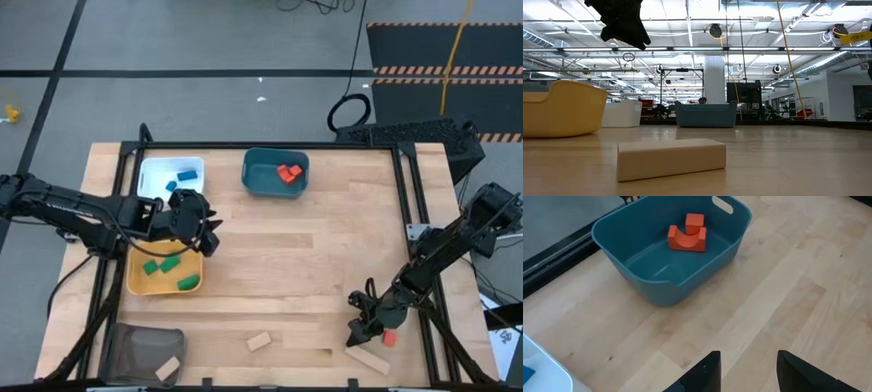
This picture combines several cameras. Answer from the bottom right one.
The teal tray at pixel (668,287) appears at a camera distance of 11.2 inches.
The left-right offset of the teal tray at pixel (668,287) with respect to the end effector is 3.2 inches left.
